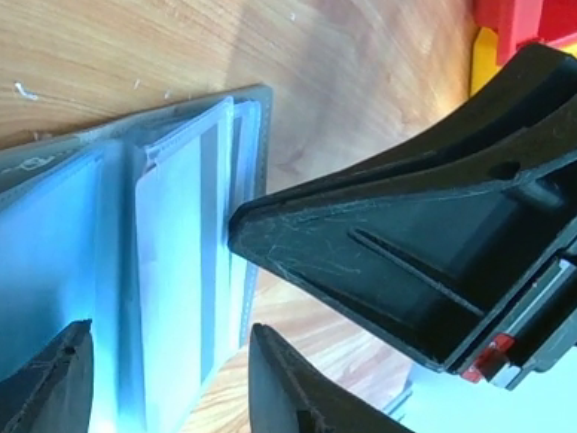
Q: How far would I have to move to get from the point at column 378, row 430 to the point at column 122, row 427 in a straight line (millimetres)? No need to be exact.
A: Estimated: 115 millimetres.
Q: How far does the camera sit from the point at column 317, row 307 (millimetres)? No need to be exact.
A: Around 361 millimetres.
Q: From this vantage point, how far off is the point at column 420, row 246 (millimetres)? No need to be exact.
A: The depth is 207 millimetres.
Q: How long would a straight line from the point at column 467, row 234 to the point at column 155, row 100 be (millimetres)? No need to be exact.
A: My estimate is 103 millimetres.
Q: From the camera, how far is the point at column 52, row 140 (millimetres)? No need to be exact.
A: Its depth is about 137 millimetres.
Q: i need the depth for the point at column 122, row 427
(Unit: millimetres) No need to be exact.
A: 180 millimetres or so.
Q: I'd like the distance from the camera to the point at column 155, row 100. (Unit: millimetres) No need to be exact.
A: Looks like 171 millimetres.
Q: Say whether the point at column 467, row 234 is located less than 160 millimetres from the camera that shot this. Return a boolean.
A: False
